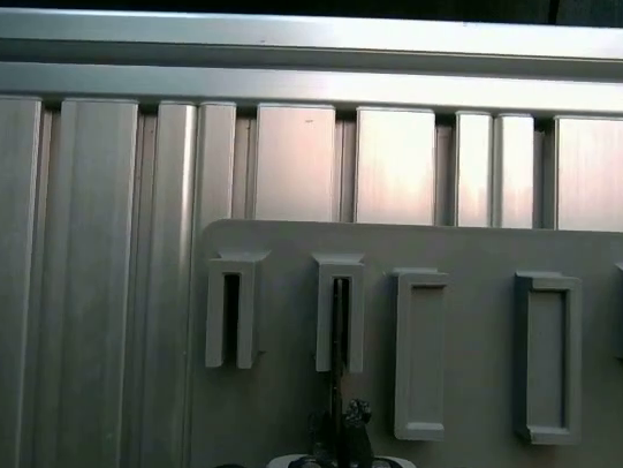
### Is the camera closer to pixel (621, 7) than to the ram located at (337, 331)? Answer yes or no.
No.

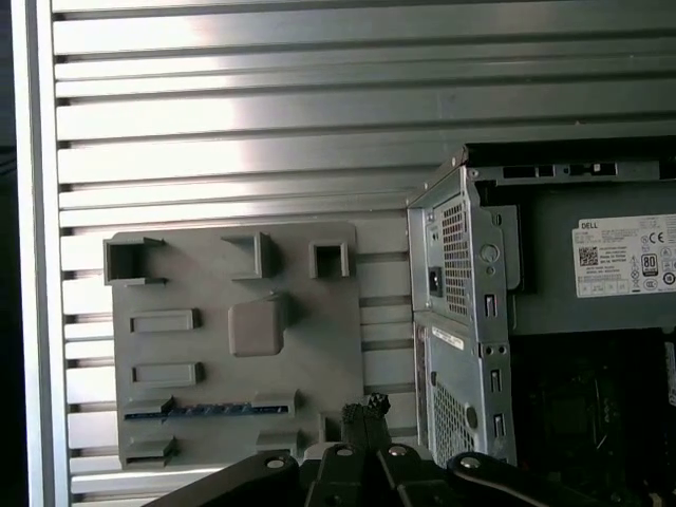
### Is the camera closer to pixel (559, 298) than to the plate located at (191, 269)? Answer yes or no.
Yes.

